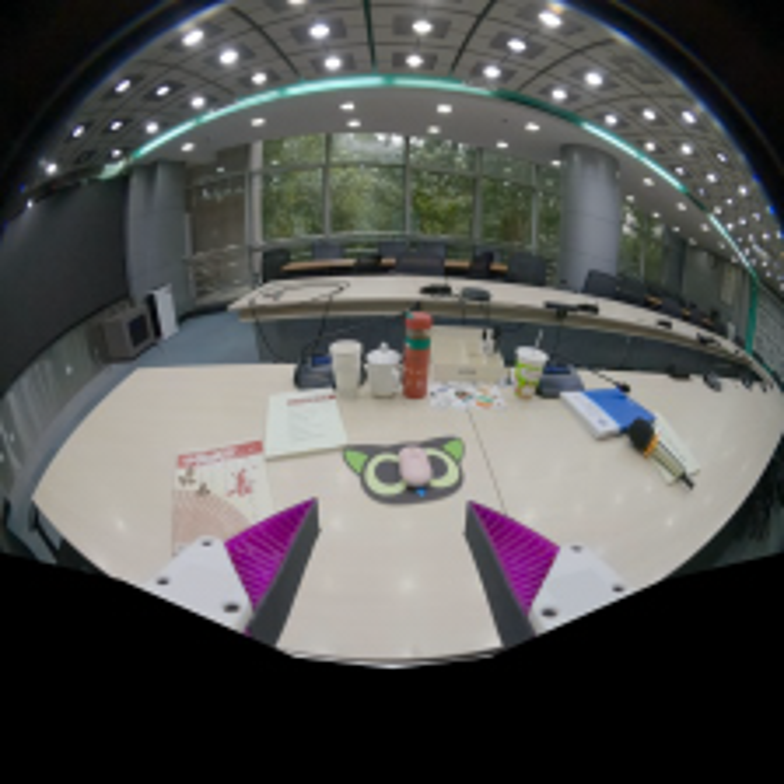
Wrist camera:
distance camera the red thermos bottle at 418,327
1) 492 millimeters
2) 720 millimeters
2) 720 millimeters
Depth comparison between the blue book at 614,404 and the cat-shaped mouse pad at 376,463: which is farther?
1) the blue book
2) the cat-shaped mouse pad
1) the blue book
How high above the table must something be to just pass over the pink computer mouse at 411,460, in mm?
30 millimeters
